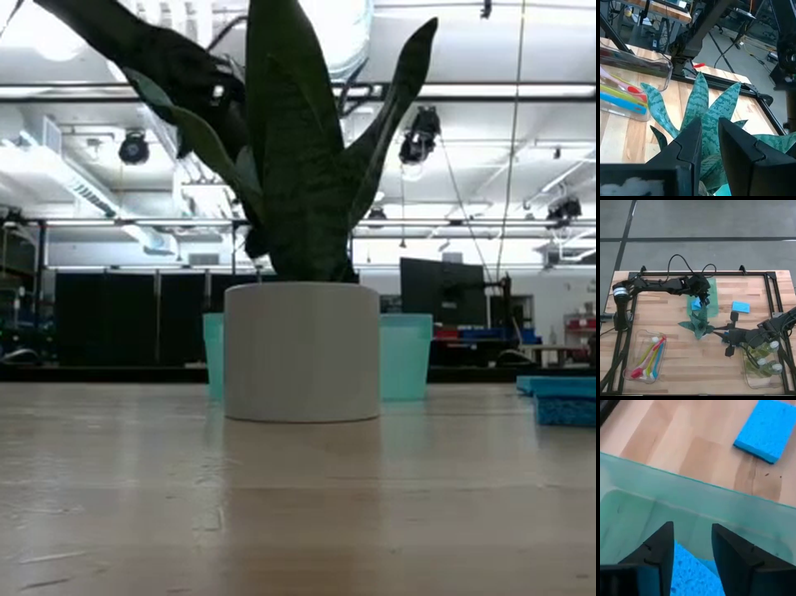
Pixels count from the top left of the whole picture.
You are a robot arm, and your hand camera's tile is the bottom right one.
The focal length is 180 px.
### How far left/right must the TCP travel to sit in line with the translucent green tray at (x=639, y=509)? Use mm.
It's 57 mm left.

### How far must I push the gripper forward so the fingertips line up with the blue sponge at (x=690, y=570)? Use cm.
4.7 cm more.

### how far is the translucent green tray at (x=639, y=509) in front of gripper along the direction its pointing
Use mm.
Close to 97 mm.

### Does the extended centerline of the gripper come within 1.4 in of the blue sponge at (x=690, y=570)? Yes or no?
No

